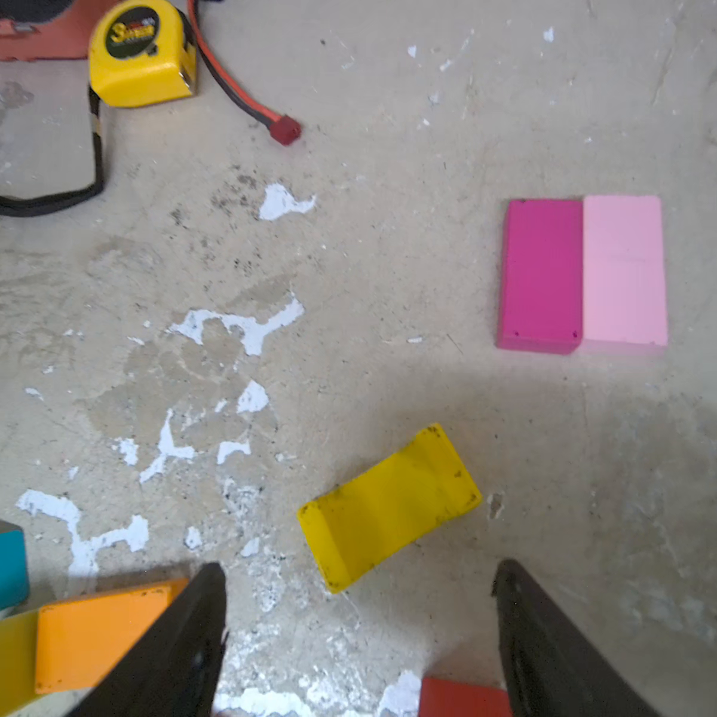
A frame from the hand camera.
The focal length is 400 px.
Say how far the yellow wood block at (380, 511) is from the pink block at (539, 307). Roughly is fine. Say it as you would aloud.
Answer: ten centimetres
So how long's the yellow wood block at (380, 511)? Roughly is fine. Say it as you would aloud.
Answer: six centimetres
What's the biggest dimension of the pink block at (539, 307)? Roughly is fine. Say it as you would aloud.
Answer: six centimetres
